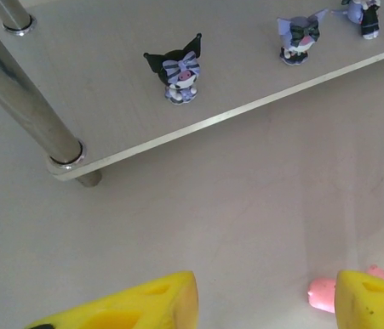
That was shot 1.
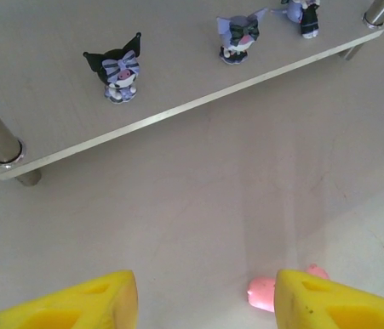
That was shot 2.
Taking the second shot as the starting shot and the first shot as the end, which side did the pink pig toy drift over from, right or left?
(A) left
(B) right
A
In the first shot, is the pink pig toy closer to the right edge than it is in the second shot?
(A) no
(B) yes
B
